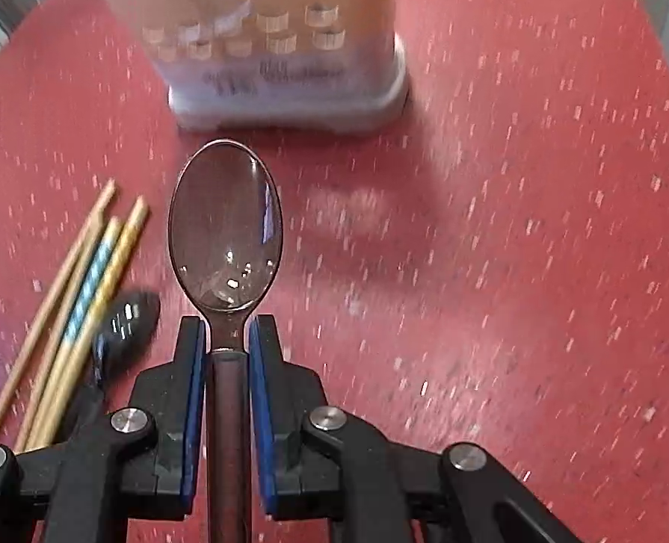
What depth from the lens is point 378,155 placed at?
0.822ft

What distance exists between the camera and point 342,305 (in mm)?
216

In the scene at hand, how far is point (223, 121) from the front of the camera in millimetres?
274

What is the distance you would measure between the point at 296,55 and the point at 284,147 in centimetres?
6.2

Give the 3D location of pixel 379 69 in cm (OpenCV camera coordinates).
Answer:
(2.8, -10.5, 22.8)

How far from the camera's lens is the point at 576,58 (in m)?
0.260

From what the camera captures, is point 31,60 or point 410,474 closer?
point 410,474

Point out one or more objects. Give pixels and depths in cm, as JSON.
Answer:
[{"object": "metal spoon", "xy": [226, 222], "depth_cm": 11.9}, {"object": "dark spoon", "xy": [128, 323], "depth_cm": 21.8}, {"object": "beige two-compartment utensil holder", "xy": [259, 6], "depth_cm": 18.7}, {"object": "red speckled table", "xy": [498, 267], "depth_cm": 21.0}]

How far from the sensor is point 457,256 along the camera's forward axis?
8.53 inches

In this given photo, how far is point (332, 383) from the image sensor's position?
199 millimetres

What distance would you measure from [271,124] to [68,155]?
169mm

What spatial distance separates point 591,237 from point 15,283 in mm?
346

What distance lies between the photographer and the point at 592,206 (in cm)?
21.4

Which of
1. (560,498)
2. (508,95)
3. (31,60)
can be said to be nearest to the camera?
(560,498)

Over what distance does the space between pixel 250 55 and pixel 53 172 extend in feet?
0.631

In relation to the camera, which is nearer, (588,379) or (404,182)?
(588,379)

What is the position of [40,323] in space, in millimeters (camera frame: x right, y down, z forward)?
(-170, 36, 231)

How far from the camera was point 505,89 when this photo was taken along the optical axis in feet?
0.846
